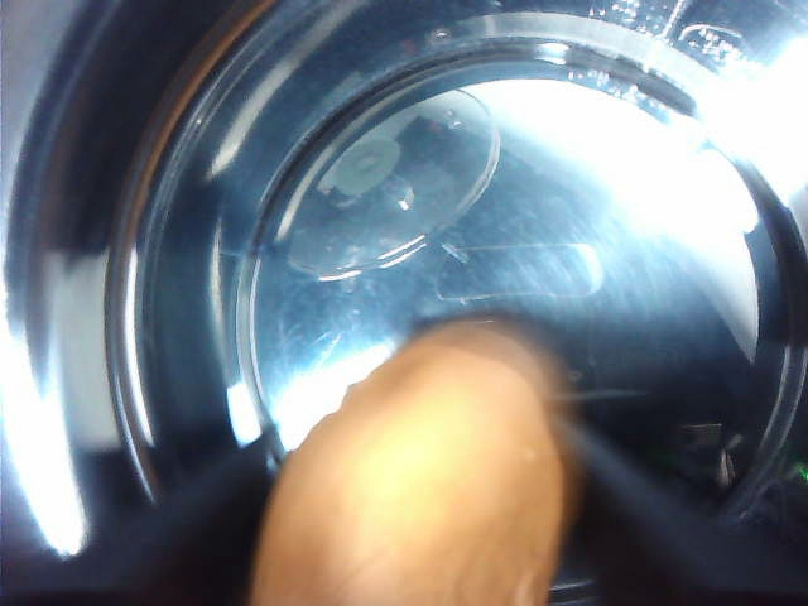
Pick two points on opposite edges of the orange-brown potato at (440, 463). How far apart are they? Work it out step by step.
Real size ≈ 4.8 cm
Edges: (285, 463), (572, 463)
Size in the image = 572 − 285 = 287 px
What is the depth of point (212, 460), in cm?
15.1
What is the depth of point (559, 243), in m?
0.144
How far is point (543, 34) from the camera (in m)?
0.129
